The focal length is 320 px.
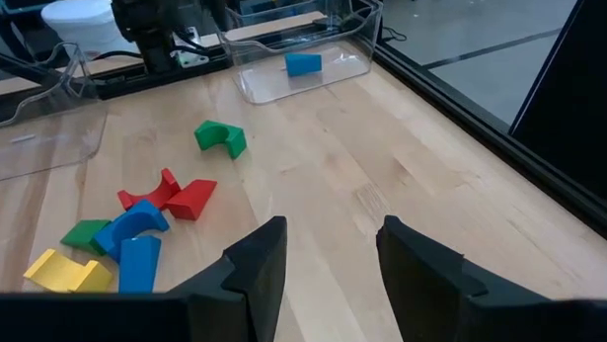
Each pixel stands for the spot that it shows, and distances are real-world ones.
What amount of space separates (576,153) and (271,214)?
146.5 cm

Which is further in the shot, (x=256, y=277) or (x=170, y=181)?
(x=170, y=181)

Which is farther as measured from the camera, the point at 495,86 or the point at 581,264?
the point at 495,86

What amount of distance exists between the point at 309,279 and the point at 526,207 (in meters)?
0.241

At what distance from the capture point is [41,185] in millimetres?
415

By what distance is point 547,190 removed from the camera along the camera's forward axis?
1.111 ft

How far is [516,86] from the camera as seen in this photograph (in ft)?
6.433

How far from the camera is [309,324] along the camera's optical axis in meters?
0.266

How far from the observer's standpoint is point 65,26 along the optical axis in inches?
64.63

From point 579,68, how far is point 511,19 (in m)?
1.862

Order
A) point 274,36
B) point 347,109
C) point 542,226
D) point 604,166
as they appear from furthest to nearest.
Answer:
point 604,166
point 274,36
point 347,109
point 542,226

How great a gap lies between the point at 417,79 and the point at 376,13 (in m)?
0.126

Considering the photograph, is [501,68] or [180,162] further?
[501,68]

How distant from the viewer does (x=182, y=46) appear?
0.593 metres

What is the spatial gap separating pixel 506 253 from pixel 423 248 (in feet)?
0.913

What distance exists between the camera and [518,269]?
0.939ft

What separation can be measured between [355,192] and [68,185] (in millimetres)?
366

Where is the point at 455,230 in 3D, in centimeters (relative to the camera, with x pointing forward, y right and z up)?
(32.0, 15.3, -6.0)

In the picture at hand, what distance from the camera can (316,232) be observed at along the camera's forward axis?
33.1 cm

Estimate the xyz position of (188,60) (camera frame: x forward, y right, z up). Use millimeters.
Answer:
(592, -214, 203)

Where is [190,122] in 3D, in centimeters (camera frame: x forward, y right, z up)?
(49.1, -17.2, 7.5)

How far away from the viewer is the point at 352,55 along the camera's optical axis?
52.6 centimetres

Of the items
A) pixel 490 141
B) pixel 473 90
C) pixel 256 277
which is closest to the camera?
pixel 256 277
